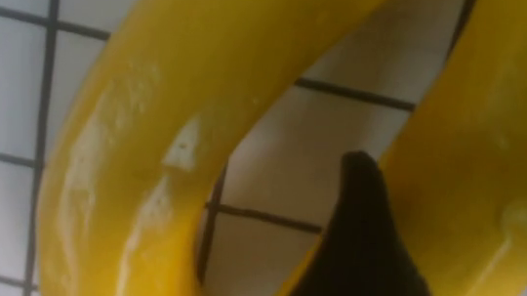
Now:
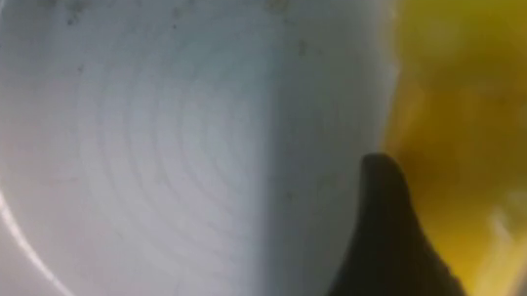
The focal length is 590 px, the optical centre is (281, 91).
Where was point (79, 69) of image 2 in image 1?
out of view
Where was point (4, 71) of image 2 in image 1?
out of view
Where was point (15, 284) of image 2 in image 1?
out of view
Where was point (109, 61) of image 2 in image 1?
out of view
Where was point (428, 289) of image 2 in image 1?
on the gripper
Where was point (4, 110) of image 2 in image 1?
out of view
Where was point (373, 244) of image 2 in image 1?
on the gripper
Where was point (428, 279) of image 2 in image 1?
on the gripper
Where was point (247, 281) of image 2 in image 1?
out of view
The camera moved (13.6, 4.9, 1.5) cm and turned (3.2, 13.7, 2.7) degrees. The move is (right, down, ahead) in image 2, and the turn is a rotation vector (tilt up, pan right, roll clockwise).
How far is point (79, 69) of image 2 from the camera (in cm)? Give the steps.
Same point in image 1: out of view, so can't triangulate
Depth by eye ≈ 15.4 cm
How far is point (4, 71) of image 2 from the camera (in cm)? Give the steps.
Same point in image 1: out of view, so can't triangulate
Depth by eye ≈ 15.1 cm
